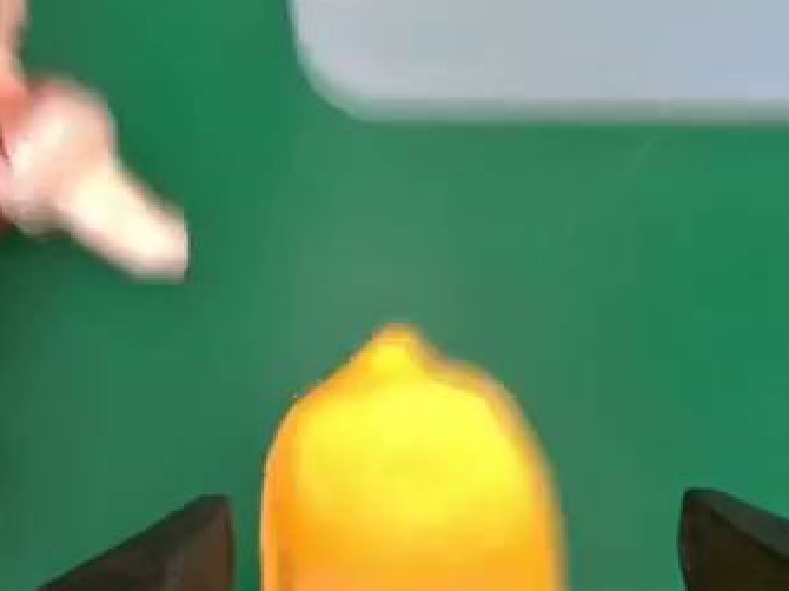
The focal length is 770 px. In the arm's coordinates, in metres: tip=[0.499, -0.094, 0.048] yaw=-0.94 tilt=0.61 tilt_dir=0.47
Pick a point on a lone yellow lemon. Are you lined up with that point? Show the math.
Lone yellow lemon: at (408, 561)
Spot straight below the gripper: (419, 550)
Gap right in the picture ≈ -0.002 m
Gap up in the picture ≈ -0.002 m
Picture right, in the arm's axes = (cos(yaw), sin(yaw)) = (cos(-0.94), sin(-0.94)) = (0.590, -0.808)
Picture up, in the arm's axes = (-sin(yaw), cos(yaw)) = (0.808, 0.590)
Move = gap right × picture right + gap up × picture up = -0.002 × (0.590, -0.808) + (-0.002) × (0.808, 0.590) = (-0.003, 0.000) m
Target = tip + move = (0.499, -0.094) + (-0.003, 0.000) = (0.496, -0.094) m
Distance to move = √((-0.003)² + 0.000²) = 0.003 m
Lined up (within 0.02 m)? 0.003 < 0.02, so yes
